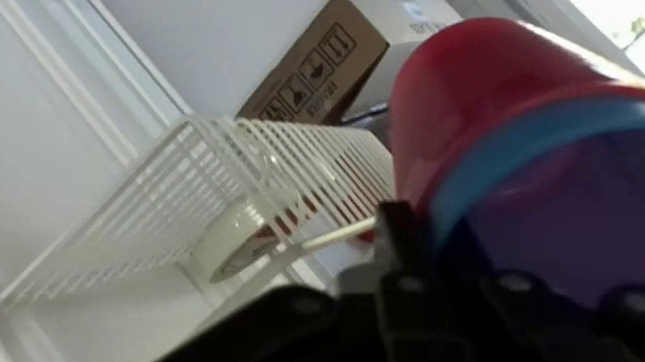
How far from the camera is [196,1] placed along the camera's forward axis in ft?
3.902

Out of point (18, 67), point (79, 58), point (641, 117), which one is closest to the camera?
point (641, 117)

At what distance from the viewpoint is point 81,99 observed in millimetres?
492

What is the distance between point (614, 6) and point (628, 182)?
1635 millimetres

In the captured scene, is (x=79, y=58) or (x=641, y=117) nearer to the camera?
(x=641, y=117)

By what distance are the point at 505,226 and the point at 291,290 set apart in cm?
11.7

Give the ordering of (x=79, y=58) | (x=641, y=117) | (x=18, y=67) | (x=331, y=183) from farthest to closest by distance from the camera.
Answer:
(x=79, y=58) → (x=18, y=67) → (x=331, y=183) → (x=641, y=117)

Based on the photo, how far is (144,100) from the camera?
551mm

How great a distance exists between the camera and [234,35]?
3.839 ft

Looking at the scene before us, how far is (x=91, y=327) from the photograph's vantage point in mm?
357

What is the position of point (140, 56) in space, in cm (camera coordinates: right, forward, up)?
(-14.6, 58.9, 10.0)

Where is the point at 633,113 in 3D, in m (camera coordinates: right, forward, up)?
(0.063, 0.155, 0.014)

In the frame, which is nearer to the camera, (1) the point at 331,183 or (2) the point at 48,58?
(1) the point at 331,183

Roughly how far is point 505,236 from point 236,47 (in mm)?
995

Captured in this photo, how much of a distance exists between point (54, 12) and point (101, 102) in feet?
0.328

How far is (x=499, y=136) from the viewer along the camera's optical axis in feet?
0.520

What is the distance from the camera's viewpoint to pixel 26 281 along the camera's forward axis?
1.059 feet

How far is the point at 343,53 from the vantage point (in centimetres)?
109.9

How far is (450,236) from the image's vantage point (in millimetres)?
149

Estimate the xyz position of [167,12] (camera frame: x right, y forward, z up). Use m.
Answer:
(-0.256, 1.211, 0.278)

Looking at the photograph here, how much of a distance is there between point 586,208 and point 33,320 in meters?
0.241

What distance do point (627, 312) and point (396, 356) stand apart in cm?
4.3
